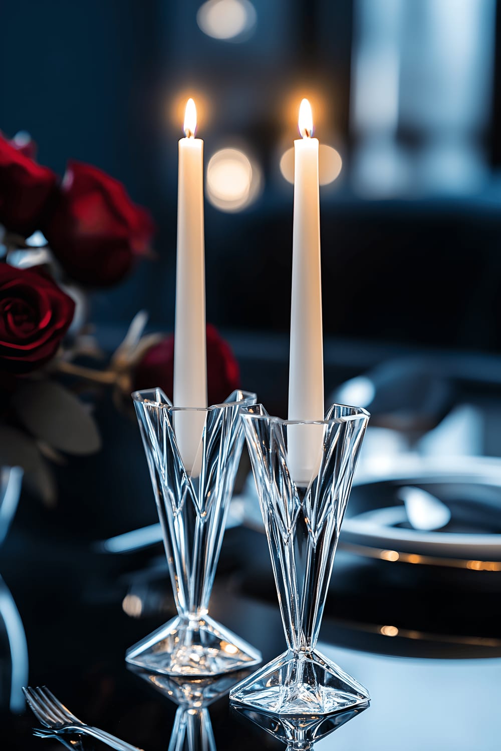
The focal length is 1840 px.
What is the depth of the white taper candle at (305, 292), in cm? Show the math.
Edges: (305, 98), (305, 487)
Real size ≈ 24.6 cm
Size in the image = 487 - 98 = 389 px
Distance from the camera = focal length × real size / size in the image = 1840 × 24.6 / 389 = 116.4 cm
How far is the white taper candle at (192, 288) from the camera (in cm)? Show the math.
Edges: (190, 98), (190, 475)
Real size ≈ 25.1 cm
Size in the image = 475 - 98 = 377 px
Distance from the camera = focal length × real size / size in the image = 1840 × 25.1 / 377 = 122.5 cm
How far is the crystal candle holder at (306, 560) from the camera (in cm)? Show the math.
Edges: (298, 423), (298, 716)
Real size ≈ 18.8 cm
Size in the image = 716 - 423 = 293 px
Distance from the camera = focal length × real size / size in the image = 1840 × 18.8 / 293 = 118.1 cm
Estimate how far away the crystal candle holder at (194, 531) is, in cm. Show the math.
Edges: (192, 407), (192, 676)
Real size ≈ 18.2 cm
Size in the image = 676 - 407 = 269 px
Distance from the camera = focal length × real size / size in the image = 1840 × 18.2 / 269 = 124.5 cm
